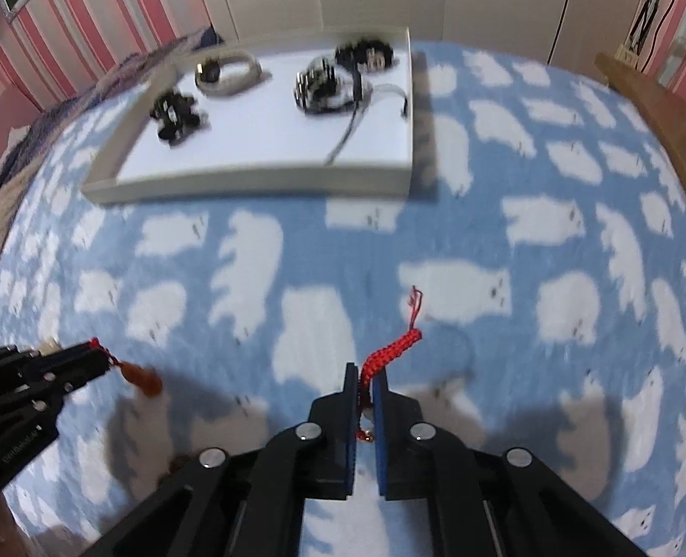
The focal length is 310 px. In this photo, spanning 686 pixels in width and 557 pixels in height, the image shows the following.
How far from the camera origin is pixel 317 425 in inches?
3.06

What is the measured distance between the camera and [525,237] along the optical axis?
0.632 ft

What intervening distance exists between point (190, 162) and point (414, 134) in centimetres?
20.6

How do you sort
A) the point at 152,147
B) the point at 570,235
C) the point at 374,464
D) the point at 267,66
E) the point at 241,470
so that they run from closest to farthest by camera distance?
the point at 241,470 → the point at 374,464 → the point at 570,235 → the point at 152,147 → the point at 267,66

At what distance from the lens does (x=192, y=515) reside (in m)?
0.042

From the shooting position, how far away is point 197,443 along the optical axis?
0.164 m

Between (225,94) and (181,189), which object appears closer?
(181,189)

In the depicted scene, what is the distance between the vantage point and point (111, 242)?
237mm

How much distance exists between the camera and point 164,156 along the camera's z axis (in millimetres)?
268

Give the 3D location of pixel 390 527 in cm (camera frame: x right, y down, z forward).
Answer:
(2.5, 14.2, 13.5)

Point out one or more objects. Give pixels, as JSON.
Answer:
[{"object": "red braid", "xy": [392, 349]}]

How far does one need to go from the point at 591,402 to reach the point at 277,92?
387 millimetres

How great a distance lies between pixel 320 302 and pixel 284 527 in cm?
15.3

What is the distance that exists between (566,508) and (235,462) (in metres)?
0.076

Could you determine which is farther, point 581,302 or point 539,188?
point 539,188

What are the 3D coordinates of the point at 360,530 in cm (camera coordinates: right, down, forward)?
(0.8, 14.5, 13.6)

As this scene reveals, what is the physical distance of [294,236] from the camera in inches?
8.36

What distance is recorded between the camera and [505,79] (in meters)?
0.264
